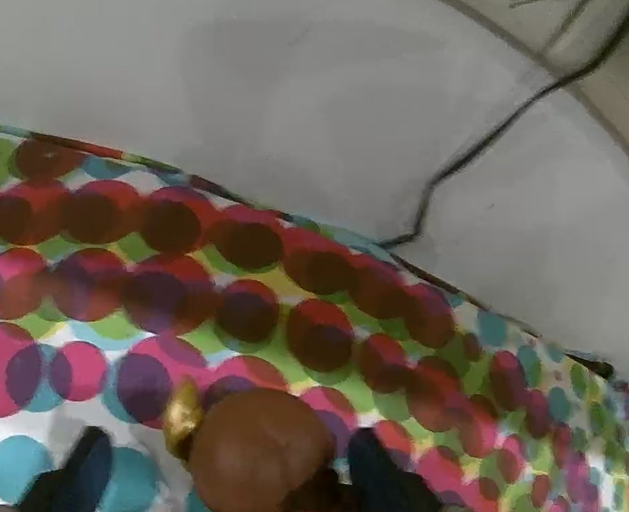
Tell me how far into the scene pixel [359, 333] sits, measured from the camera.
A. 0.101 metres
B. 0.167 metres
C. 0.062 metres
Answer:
B.
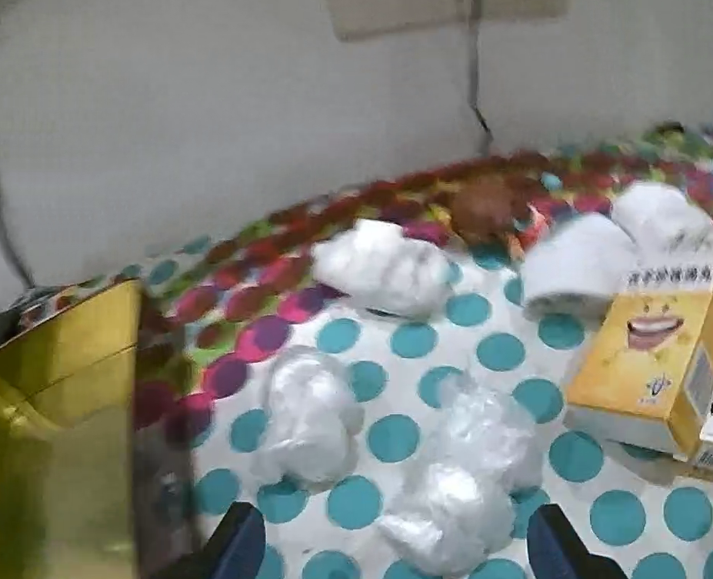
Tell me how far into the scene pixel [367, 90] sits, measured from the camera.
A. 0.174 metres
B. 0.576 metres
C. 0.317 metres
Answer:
C.
